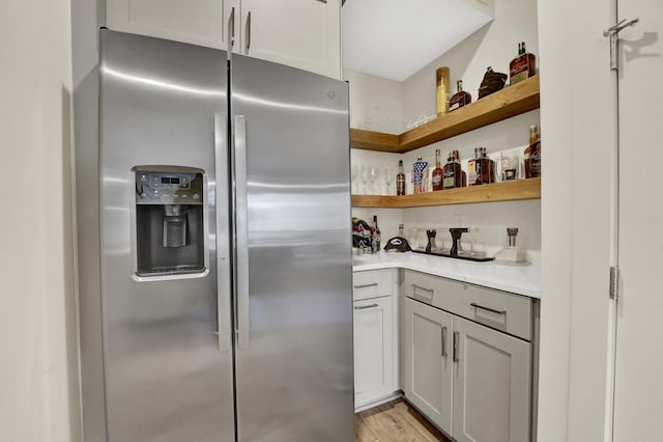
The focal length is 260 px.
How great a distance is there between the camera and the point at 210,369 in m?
0.90

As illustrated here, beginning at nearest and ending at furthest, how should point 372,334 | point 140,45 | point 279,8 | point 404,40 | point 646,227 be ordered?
point 646,227
point 140,45
point 279,8
point 372,334
point 404,40

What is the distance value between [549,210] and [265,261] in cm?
96

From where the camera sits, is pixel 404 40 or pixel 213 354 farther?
pixel 404 40

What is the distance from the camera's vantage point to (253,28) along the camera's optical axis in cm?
112

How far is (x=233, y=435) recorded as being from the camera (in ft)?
3.04

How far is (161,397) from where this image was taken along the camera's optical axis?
0.84 metres

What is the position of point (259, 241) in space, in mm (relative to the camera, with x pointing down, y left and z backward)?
(76, 270, -965)

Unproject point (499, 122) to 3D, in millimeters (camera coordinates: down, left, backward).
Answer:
(-621, -1069, -1634)

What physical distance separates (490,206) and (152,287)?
1870mm

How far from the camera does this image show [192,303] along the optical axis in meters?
0.87

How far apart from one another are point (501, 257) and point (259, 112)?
1527 millimetres

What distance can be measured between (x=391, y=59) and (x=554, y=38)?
145 centimetres

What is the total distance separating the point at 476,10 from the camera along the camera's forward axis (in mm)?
1584

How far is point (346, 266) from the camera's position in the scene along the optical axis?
1155 mm

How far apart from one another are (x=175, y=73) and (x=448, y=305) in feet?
4.92

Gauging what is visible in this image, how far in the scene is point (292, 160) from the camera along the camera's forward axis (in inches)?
40.8

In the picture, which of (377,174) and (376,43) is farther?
(377,174)

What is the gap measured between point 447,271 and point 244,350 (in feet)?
3.30

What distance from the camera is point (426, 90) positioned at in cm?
211

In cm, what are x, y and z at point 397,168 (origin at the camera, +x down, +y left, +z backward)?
(-47, -60, -233)

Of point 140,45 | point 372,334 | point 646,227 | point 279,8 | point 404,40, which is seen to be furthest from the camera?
point 404,40

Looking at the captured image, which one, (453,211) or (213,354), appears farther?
(453,211)
